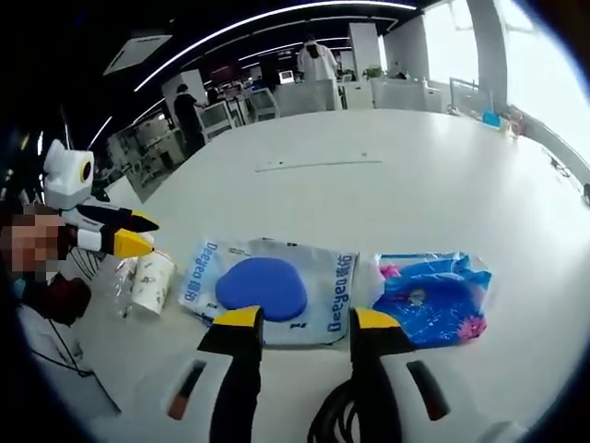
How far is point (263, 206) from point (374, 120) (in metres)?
0.57

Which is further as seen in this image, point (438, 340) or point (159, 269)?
point (159, 269)

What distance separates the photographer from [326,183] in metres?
0.35

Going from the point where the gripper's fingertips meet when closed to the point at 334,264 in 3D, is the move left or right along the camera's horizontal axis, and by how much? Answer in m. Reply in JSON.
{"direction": "right", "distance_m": 0.023}

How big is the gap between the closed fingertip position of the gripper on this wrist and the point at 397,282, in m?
0.07

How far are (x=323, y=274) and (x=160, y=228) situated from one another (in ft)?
1.26

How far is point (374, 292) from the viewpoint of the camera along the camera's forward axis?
0.17 metres

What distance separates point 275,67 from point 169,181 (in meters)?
2.83

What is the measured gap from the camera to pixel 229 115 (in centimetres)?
224.2

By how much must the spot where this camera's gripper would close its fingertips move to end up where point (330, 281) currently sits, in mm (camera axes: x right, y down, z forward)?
(18, 6, 75)

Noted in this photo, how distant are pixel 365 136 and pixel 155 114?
5728 mm

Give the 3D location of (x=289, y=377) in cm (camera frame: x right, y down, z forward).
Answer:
(-1.3, 14.0, 13.9)

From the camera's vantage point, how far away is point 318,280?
212mm

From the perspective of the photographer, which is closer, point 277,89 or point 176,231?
point 176,231

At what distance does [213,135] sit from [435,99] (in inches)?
128.30

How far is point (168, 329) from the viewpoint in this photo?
0.603ft

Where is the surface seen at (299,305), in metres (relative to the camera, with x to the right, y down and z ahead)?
(-0.004, 0.081, 0.183)

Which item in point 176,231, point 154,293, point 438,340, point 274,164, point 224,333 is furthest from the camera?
point 274,164

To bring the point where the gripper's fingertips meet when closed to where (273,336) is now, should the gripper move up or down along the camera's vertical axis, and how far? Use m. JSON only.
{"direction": "down", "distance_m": 0.056}

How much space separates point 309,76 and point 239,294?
103.99 inches

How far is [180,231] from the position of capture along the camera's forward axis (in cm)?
33.6

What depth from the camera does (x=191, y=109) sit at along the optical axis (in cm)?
224.2

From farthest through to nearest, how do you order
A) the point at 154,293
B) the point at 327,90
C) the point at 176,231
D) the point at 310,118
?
the point at 327,90 > the point at 310,118 > the point at 176,231 > the point at 154,293

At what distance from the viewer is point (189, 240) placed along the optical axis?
309mm

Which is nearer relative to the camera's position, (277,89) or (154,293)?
(154,293)

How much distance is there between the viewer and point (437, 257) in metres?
0.19

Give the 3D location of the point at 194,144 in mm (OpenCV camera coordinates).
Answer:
(-1732, -1281, 2544)
